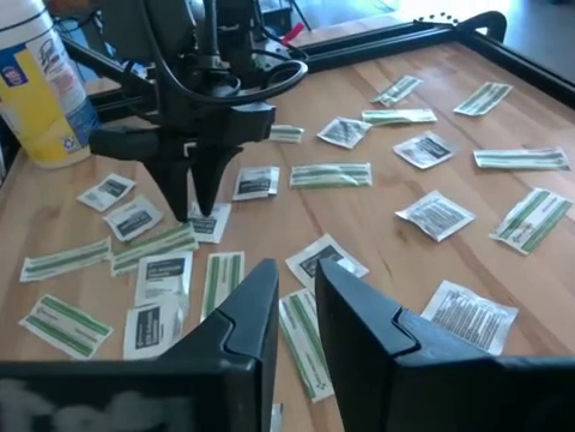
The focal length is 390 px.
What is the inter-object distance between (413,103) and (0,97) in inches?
20.33

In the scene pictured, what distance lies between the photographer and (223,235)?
1.286ft

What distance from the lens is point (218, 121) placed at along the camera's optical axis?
0.324 m

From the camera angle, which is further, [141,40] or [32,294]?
[32,294]

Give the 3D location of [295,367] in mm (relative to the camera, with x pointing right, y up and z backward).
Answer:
(5, -111, -288)

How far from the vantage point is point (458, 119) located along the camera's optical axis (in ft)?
1.619

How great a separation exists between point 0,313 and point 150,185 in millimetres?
201

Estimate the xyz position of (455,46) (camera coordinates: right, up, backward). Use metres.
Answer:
(0.273, 0.276, -0.643)

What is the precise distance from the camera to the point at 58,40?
0.453m

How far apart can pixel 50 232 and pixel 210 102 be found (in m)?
0.257

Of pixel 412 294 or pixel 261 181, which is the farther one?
pixel 261 181

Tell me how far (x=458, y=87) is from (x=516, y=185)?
0.211 metres

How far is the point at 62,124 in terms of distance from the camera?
482 millimetres

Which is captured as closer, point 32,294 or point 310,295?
point 310,295

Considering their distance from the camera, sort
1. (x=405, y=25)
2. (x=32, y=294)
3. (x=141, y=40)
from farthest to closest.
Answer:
(x=405, y=25)
(x=32, y=294)
(x=141, y=40)

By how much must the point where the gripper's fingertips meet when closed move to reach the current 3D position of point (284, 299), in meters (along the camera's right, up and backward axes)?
(-0.008, -0.053, -0.221)

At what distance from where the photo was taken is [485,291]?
12.52 inches

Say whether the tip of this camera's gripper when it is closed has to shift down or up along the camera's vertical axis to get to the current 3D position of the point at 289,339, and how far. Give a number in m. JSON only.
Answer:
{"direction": "down", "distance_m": 0.078}

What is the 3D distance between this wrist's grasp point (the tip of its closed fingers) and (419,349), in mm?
51

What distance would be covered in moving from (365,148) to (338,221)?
0.416 ft

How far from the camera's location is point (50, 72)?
1.462 feet

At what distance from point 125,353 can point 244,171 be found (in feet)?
0.786

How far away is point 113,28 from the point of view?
0.834 ft

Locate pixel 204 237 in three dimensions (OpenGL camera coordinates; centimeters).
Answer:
(-8.5, -2.1, -39.3)

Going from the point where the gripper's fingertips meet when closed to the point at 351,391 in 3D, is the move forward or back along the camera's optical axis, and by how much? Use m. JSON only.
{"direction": "back", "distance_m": 0.029}

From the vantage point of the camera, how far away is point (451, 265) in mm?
338

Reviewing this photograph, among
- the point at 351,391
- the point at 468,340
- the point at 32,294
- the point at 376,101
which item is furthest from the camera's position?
the point at 376,101
